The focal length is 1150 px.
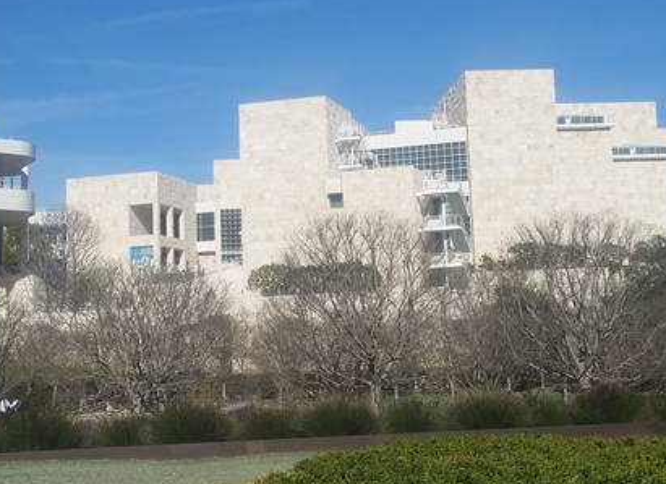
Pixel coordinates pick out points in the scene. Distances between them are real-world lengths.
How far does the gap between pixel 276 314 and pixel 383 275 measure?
3.60 metres

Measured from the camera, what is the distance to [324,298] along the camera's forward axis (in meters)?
35.3

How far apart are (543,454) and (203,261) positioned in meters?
58.8

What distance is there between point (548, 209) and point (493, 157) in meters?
3.69

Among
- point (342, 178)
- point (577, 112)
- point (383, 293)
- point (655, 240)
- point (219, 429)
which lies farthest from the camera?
point (577, 112)

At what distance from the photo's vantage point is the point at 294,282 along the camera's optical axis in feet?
122

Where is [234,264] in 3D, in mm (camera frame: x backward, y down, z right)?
(-61017, 1179, -5183)

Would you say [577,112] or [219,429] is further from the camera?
[577,112]

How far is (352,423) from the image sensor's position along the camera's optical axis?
19.9 m

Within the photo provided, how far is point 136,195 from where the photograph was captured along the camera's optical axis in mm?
63396

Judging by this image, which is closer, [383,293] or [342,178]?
[383,293]

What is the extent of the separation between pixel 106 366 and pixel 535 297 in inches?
494

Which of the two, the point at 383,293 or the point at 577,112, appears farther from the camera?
the point at 577,112

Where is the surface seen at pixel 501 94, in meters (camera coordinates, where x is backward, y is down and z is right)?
(-55.76, -7.22, 8.25)

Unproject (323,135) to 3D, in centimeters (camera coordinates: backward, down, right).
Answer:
(-5856, -545, -49)

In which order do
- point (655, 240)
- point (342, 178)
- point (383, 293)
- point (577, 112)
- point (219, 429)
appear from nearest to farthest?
point (219, 429), point (383, 293), point (655, 240), point (342, 178), point (577, 112)

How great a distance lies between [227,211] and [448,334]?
33140mm

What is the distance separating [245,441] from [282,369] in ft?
48.2

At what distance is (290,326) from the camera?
3396 centimetres

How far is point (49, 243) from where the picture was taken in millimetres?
60604

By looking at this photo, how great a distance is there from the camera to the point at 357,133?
62234mm

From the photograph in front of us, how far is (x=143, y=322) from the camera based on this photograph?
3253 centimetres

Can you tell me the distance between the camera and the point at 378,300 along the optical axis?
33.4 m
